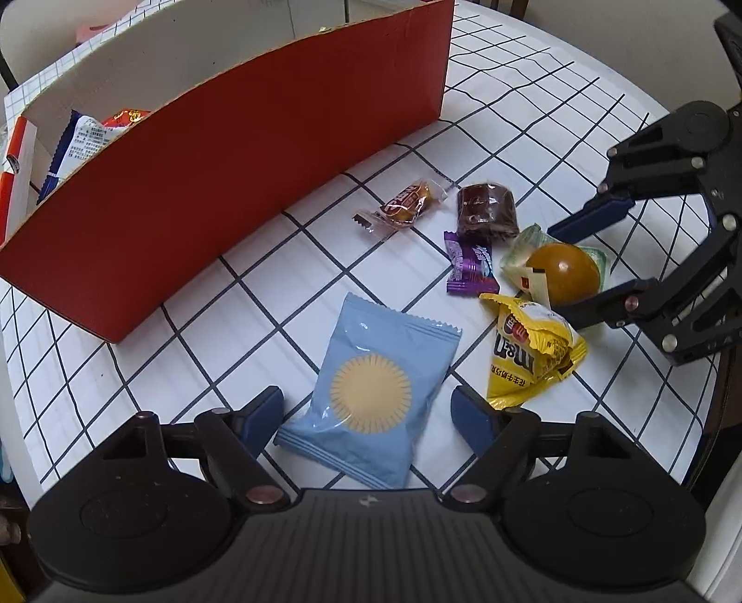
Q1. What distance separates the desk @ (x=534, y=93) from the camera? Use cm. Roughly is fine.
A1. The depth is 26 cm.

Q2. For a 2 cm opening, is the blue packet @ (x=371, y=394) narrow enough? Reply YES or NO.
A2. NO

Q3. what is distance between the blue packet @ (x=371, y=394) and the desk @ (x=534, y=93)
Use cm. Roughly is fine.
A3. I'd say 31 cm.

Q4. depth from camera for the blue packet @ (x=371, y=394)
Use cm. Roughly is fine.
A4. Its depth is about 15 cm.

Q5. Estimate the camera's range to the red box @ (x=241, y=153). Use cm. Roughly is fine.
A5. Maybe 15 cm.

